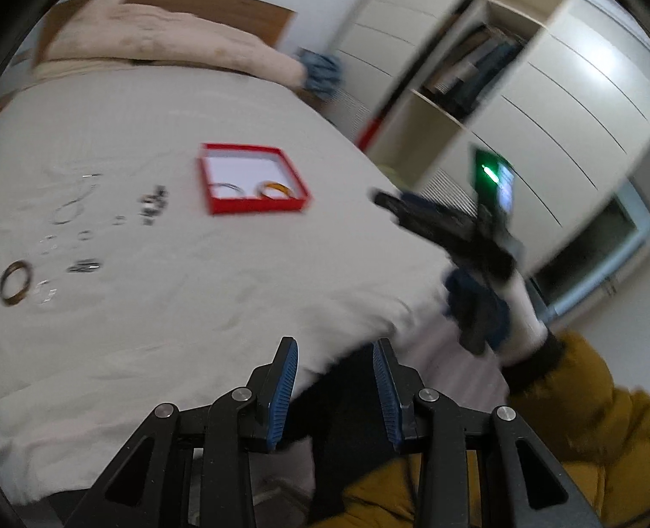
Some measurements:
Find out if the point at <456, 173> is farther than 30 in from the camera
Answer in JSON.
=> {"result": true}
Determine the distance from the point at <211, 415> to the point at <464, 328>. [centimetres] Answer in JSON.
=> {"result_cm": 27.0}
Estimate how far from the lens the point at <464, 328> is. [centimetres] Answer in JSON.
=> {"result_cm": 25.7}
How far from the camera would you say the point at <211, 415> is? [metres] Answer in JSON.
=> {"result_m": 0.064}
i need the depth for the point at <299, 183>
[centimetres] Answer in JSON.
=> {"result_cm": 56.9}
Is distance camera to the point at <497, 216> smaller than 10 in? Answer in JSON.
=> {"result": true}
